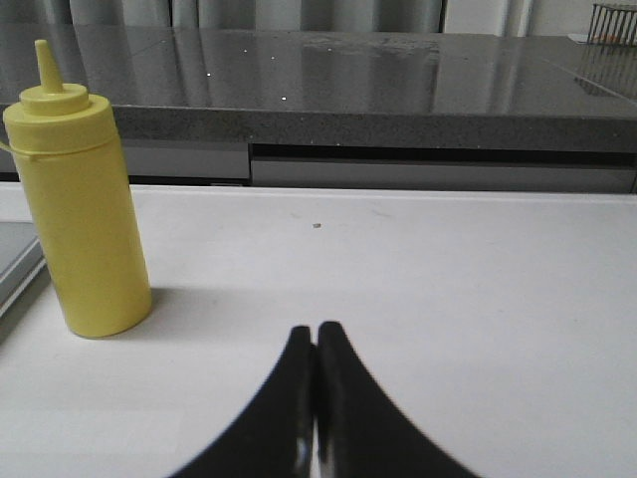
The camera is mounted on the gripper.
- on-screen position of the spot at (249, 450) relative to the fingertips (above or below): Below.
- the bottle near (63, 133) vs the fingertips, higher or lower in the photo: Higher.
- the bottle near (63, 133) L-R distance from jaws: 15.0 centimetres left.
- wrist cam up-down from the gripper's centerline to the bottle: 2.1 centimetres up.
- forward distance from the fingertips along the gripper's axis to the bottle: 18.6 centimetres.
